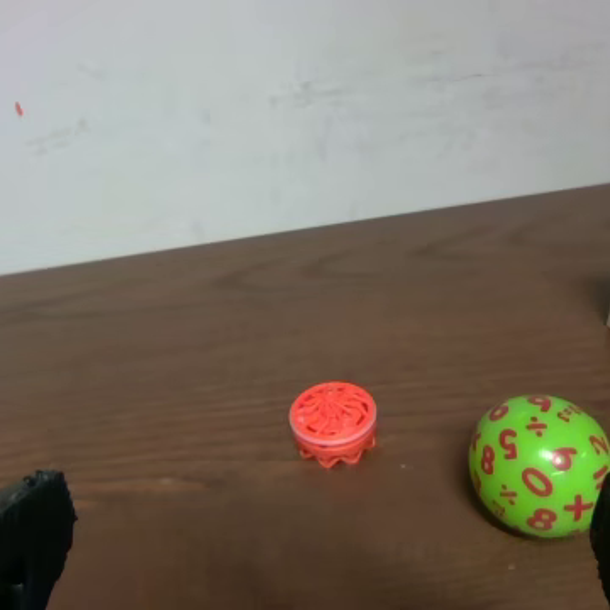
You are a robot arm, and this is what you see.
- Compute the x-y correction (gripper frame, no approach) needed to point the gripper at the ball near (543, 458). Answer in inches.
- right by 3.7 in, down by 3.5 in
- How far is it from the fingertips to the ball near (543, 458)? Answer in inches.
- 6.8 in
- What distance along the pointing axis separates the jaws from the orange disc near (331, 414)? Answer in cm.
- 19.0 cm
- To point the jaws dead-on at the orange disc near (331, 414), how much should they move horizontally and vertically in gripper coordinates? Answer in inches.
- right by 0.2 in, down by 5.0 in
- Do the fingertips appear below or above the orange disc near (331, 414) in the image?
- below
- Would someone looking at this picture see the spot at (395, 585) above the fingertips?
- no
